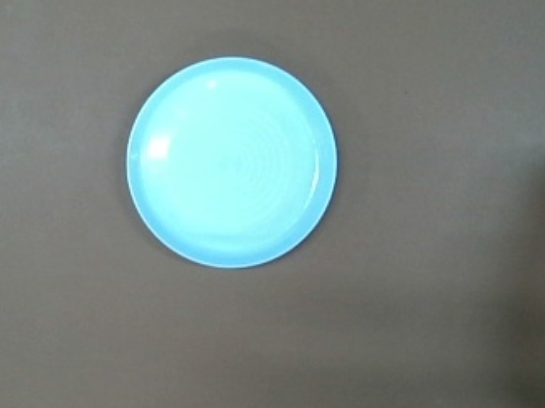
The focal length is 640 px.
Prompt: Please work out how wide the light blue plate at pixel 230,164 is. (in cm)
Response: 18.7 cm.

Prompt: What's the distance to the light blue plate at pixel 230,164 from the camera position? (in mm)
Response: 578 mm.

